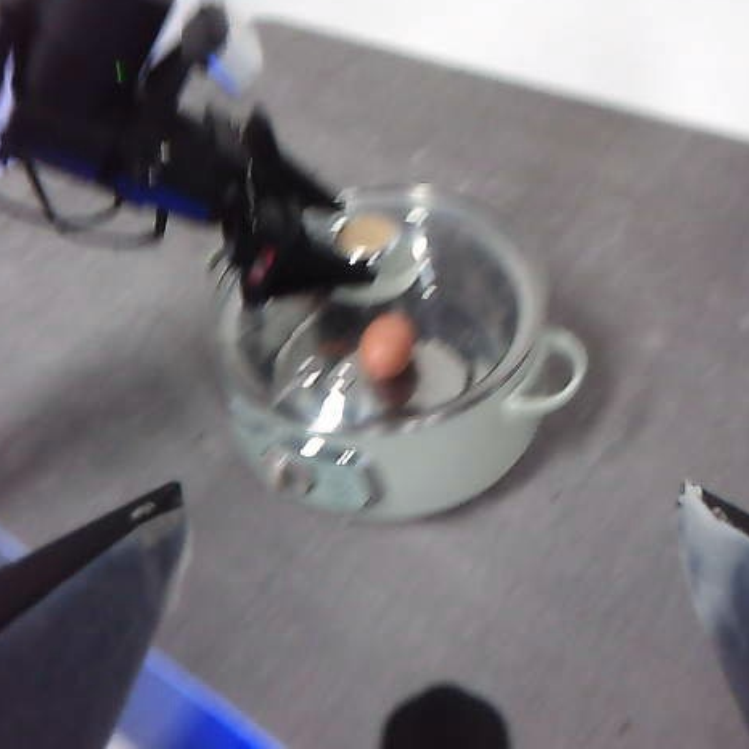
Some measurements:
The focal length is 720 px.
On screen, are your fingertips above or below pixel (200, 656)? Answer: In the image, the fingertips are above pixel (200, 656).
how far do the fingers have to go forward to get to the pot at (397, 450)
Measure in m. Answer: The pot at (397, 450) is 0.290 meters ahead.
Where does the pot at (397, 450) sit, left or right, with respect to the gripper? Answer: The answer is left.
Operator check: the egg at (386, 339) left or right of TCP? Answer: That's left.
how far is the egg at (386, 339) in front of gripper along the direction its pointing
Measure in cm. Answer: 40.4 centimeters along the approach axis.
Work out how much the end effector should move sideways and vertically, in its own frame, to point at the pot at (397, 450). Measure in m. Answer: To line the gripper up with the pot at (397, 450) in its own frame, it should move 0.022 meters to the left and 0.146 meters down.
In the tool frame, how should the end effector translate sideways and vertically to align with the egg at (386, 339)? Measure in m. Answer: The gripper should go 0.035 meters to the left and 0.112 meters down.
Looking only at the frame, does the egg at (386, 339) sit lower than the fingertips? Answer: No.
